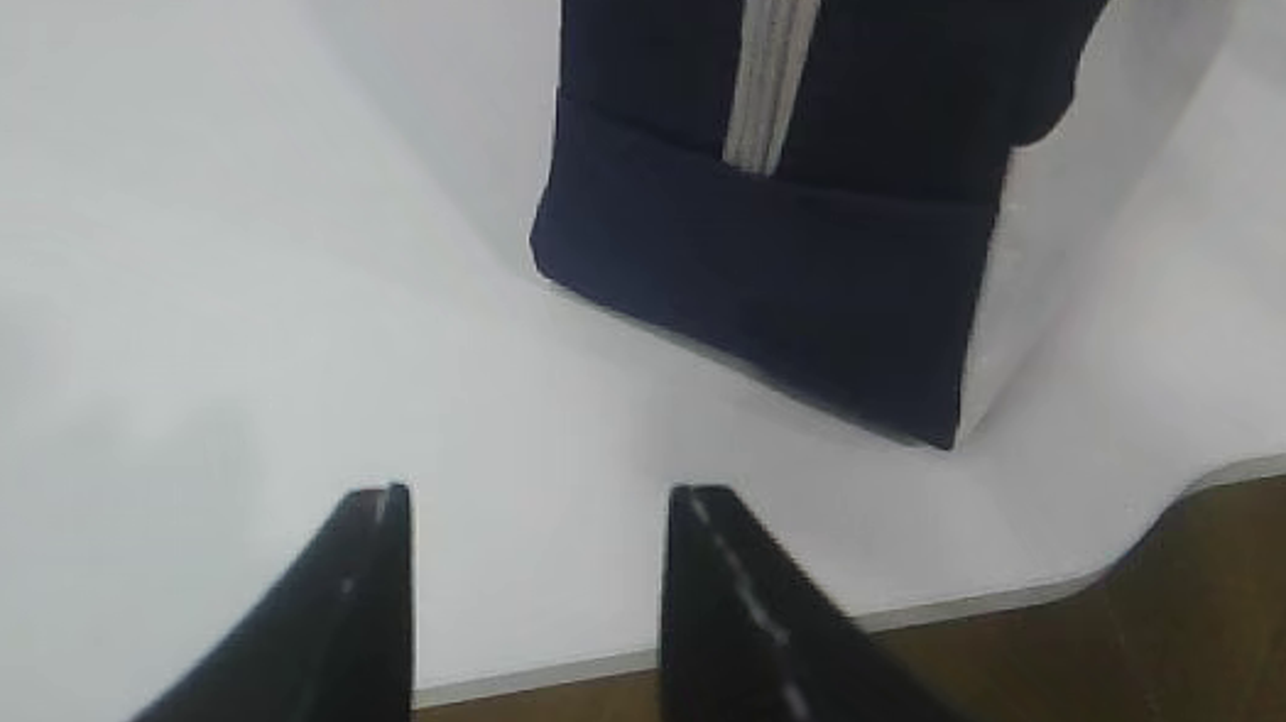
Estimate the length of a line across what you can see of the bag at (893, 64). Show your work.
True size: about 16.2 cm
Opposite edges: (563, 46), (1199, 81)
Apparent size = sqrt((1199 - 563)^2 + (81 - 46)^2) = 637 px
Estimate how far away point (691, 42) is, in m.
0.260
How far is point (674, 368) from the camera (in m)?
0.363
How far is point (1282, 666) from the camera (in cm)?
104.0
